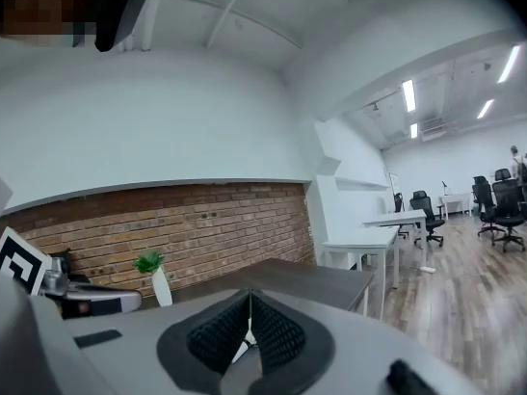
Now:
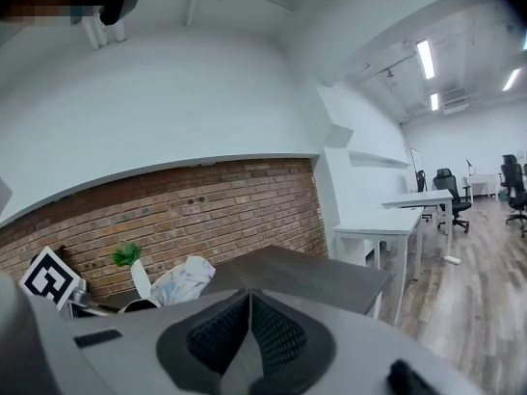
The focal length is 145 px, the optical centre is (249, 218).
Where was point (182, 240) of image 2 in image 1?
[194, 251]
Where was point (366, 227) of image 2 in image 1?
[351, 243]
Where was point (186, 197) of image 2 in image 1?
[200, 212]
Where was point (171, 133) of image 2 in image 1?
[193, 152]
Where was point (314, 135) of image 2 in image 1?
[308, 163]
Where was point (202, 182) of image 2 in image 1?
[215, 199]
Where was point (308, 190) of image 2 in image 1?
[301, 210]
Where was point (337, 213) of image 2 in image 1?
[326, 231]
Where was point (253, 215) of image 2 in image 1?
[257, 231]
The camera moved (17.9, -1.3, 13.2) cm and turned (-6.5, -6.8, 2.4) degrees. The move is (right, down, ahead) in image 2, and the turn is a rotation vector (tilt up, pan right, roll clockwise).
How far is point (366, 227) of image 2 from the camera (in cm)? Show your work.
In image 1: (351, 243)
Lens distortion: too large to triangulate
Depth ≈ 90.3 cm
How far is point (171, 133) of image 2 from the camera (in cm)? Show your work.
In image 1: (193, 152)
Lens distortion: too large to triangulate
Depth ≈ 73.9 cm
